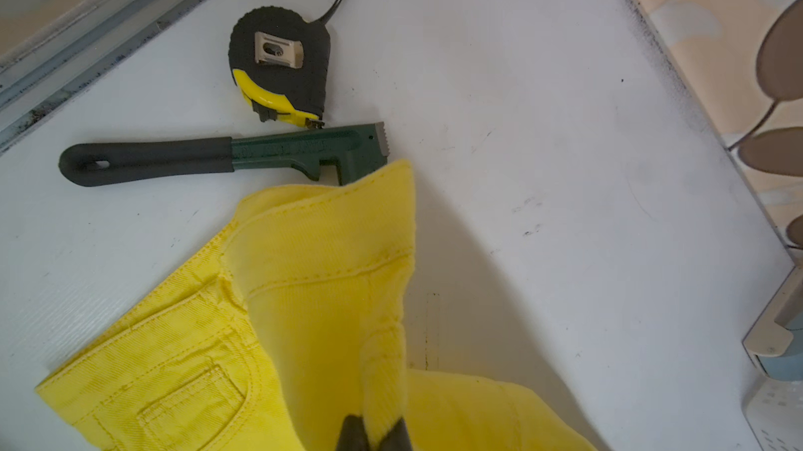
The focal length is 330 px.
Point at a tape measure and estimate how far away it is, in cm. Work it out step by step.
Location: (280, 47)
Endpoints: (239, 19), (329, 37)
Size in the image = sqrt((329 - 239)**2 + (37 - 19)**2) = 92 px
Real size ~ 6.2 cm
Depth = focal length * real size / size in the image = 330 * 6.2 / 92 = 22.2 cm
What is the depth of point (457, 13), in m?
0.309
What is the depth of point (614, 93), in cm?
35.6
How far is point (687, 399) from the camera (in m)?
0.366
